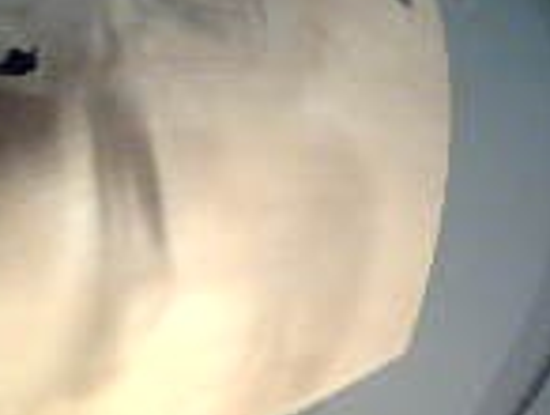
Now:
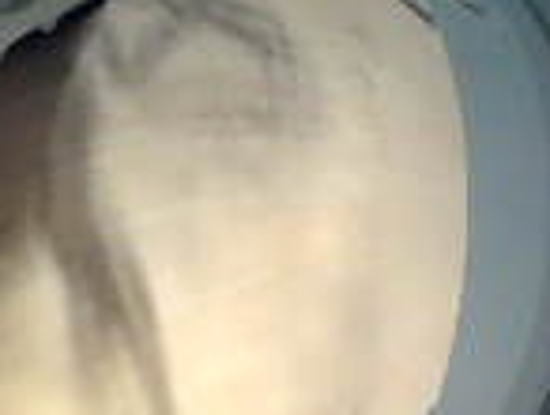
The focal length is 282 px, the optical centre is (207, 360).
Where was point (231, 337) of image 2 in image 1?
[193, 218]
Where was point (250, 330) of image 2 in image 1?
[210, 215]
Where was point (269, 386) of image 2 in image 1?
[226, 270]
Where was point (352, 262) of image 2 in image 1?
[312, 178]
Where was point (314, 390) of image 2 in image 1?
[271, 287]
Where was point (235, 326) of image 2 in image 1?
[197, 209]
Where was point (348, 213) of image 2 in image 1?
[310, 135]
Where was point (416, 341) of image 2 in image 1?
[385, 275]
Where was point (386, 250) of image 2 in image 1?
[350, 177]
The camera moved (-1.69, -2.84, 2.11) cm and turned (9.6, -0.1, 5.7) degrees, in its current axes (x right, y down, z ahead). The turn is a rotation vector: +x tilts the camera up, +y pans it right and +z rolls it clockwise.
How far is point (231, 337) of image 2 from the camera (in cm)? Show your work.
Same point in image 1: (193, 218)
Lens distortion: too large to triangulate
Depth ≈ 8.6 cm
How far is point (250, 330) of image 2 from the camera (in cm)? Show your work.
Same point in image 1: (210, 215)
Lens distortion: too large to triangulate
Depth ≈ 8.8 cm
